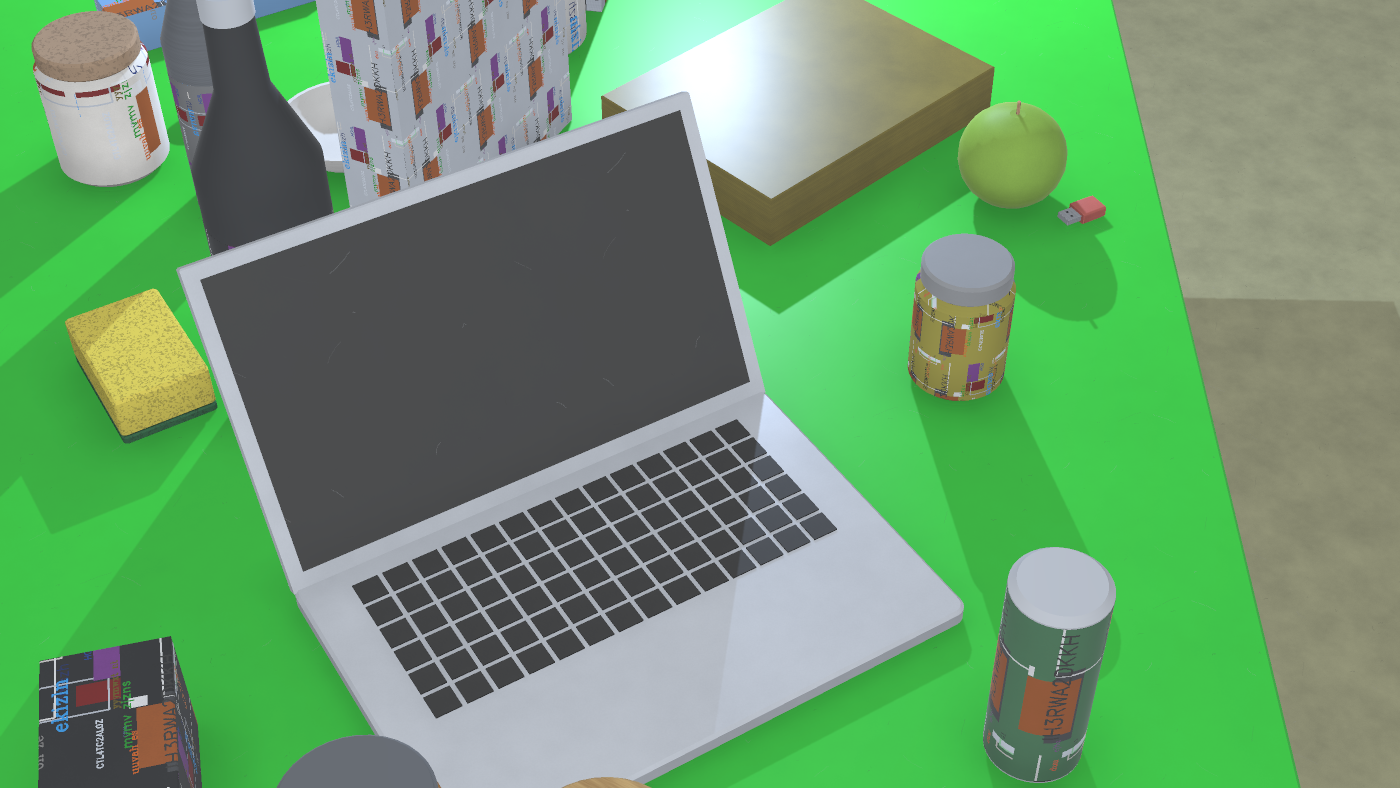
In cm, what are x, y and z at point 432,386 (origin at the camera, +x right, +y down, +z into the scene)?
(-15.6, -0.4, 109.5)

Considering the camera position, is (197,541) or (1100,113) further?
(1100,113)

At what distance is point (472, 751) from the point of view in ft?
3.267

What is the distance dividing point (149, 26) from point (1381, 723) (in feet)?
4.729

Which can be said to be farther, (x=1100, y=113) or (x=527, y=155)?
(x=1100, y=113)

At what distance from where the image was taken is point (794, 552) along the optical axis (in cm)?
109.9

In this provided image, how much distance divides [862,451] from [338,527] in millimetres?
328

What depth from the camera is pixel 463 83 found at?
1277mm

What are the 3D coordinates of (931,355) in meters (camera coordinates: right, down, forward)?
(0.147, -0.024, 1.186)

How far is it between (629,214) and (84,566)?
386mm

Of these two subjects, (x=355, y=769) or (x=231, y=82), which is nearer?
(x=355, y=769)

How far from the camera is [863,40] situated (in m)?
1.449

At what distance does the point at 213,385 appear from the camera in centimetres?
122.6

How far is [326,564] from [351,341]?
131 millimetres

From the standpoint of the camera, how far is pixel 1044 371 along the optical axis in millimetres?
1231

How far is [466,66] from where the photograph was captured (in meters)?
1.274

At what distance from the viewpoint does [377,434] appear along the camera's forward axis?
108.4cm
